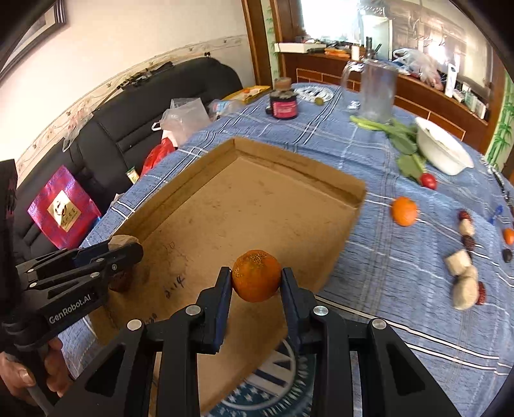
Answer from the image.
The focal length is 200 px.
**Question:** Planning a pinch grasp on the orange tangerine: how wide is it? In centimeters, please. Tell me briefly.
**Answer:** Around 2.7 centimetres, I'd say.

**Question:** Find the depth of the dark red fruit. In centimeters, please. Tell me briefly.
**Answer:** Estimated at 17.6 centimetres.

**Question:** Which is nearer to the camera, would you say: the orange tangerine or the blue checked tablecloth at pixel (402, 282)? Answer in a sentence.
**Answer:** It looks like the orange tangerine is nearer.

